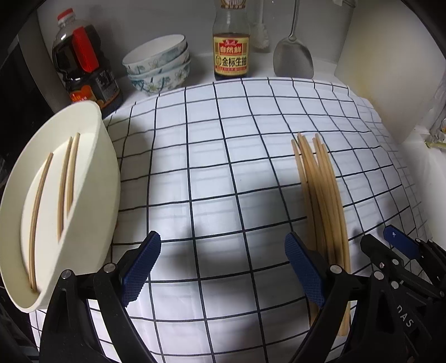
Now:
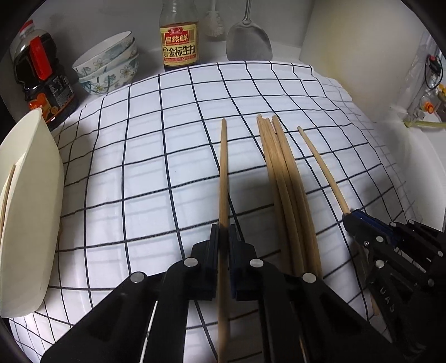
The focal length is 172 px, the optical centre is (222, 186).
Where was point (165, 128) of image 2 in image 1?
[226, 137]
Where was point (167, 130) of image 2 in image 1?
[228, 140]
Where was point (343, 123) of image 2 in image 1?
[373, 145]
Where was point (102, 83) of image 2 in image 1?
[156, 84]
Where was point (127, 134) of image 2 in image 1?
[188, 138]
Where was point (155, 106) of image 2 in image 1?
[213, 114]
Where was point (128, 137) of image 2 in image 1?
[190, 142]
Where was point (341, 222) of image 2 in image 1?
[366, 232]
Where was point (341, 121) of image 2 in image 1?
[372, 143]
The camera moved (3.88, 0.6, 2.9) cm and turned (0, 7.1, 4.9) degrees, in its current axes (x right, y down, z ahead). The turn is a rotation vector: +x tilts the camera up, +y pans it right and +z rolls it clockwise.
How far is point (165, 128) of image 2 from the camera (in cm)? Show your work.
Match in image 1: (226, 137)
Lens distortion: too large to triangulate
Depth ≈ 18.1 cm
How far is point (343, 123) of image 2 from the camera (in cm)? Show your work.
Match in image 1: (373, 145)
Lens distortion: too large to triangulate
Depth ≈ 20.3 cm
